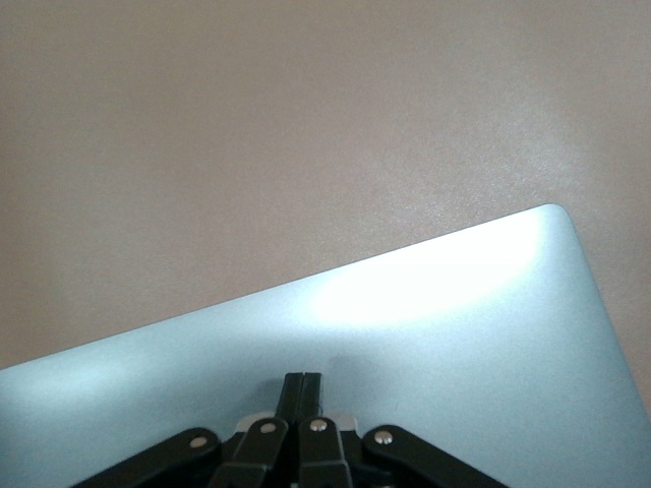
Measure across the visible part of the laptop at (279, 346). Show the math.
Actual span ≈ 26.4 cm
Edges: (81, 346), (618, 346)
Span in the image = 618 - 81 = 537 px
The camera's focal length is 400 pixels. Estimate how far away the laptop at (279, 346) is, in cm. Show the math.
Depth = focal length × actual span / span in the image = 400 × 26.4 / 537 = 19.7 cm
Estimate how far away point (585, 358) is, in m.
0.194
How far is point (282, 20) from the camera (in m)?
0.223
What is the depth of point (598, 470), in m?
0.186
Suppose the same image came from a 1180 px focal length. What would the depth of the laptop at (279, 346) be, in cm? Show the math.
Depth = focal length × actual span / span in the image = 1180 × 26.4 / 537 = 58.0 cm
